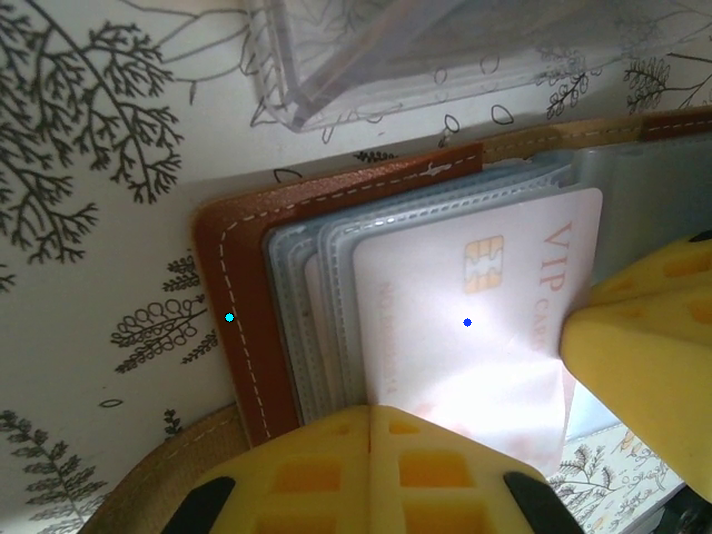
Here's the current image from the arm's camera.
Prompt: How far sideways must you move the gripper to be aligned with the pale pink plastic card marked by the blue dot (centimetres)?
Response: 2.0 cm right

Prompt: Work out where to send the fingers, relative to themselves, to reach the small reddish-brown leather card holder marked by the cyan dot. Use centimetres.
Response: 2.4 cm left / 3.2 cm up / 0.6 cm back

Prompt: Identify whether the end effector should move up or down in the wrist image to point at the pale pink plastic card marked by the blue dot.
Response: Up

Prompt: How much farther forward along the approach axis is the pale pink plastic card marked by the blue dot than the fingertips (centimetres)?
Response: 0.7 cm

